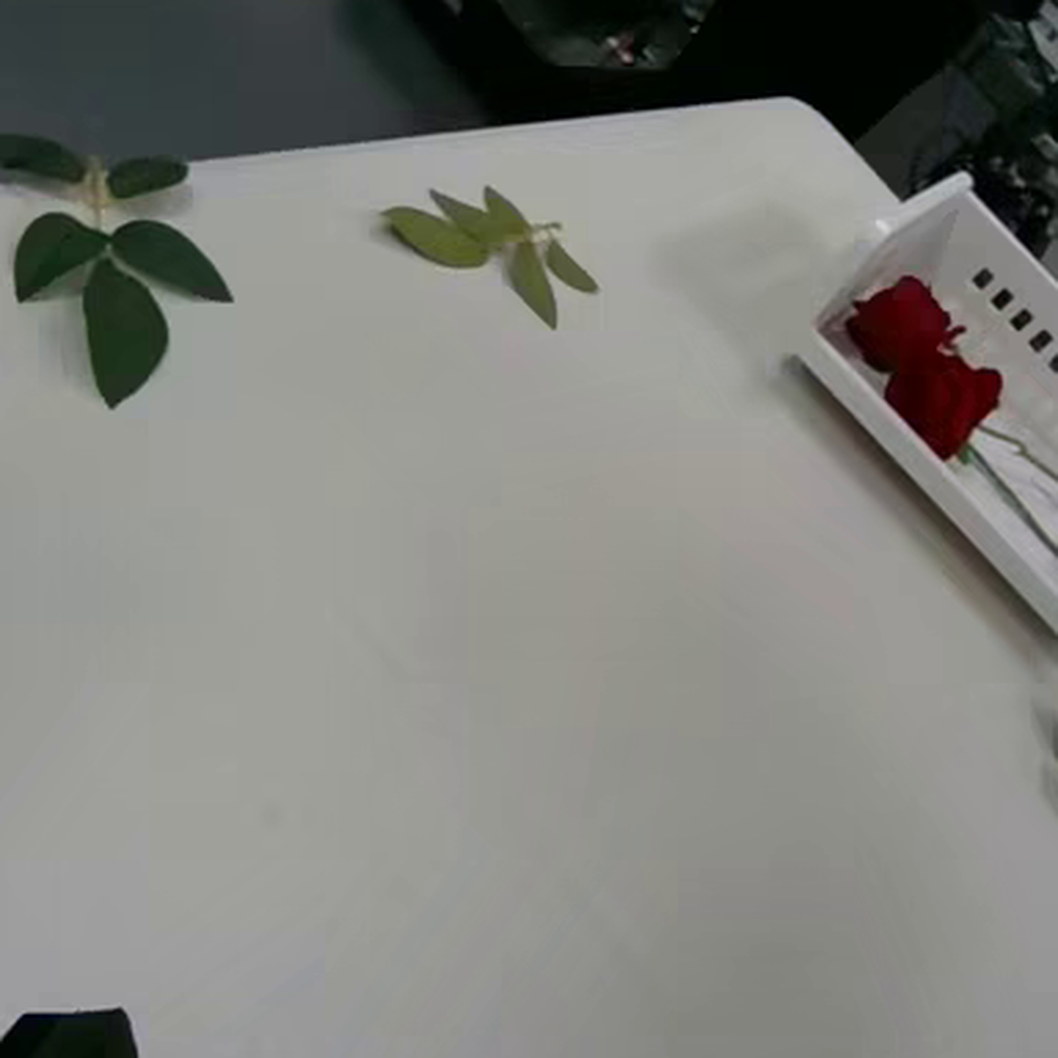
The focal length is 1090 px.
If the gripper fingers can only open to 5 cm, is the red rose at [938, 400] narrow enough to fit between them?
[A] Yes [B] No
B
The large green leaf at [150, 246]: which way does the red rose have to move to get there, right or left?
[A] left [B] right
A
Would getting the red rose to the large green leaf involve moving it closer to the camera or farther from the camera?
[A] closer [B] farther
A
